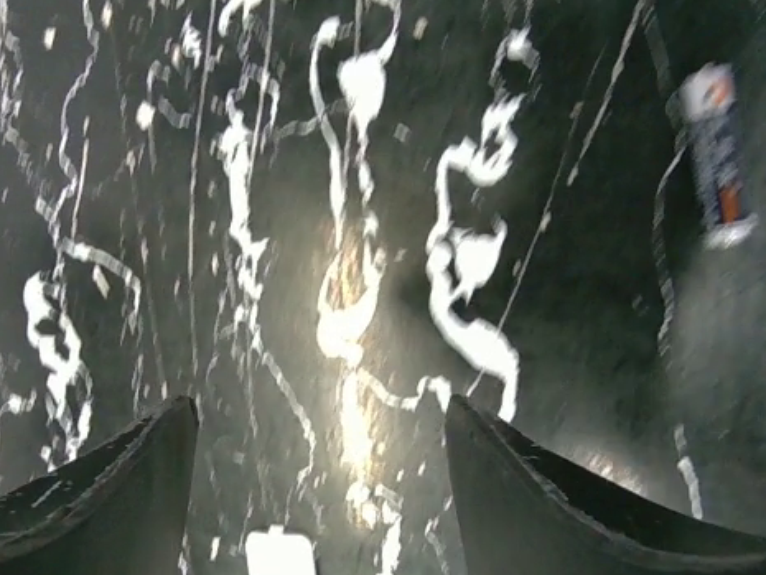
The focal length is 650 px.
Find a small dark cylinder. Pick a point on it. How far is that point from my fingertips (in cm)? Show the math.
Where the fingertips would meet: pixel (321, 417), depth ≈ 14.9 cm
Small dark cylinder: pixel (710, 154), depth ≈ 16.3 cm
Forward = object depth - fingertip depth = 16.3 - 14.9 = 1.4 cm
Right of the fingertips ≈ 9.9 cm
Down from the fingertips ≈ -6.5 cm
Straight-line distance = √(forward² + right² + down²) = √(1.4² + 9.9² + (-6.5)²) = 11.9 cm
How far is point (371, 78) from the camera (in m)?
0.193
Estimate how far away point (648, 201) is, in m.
0.173
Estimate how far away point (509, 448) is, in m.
0.108
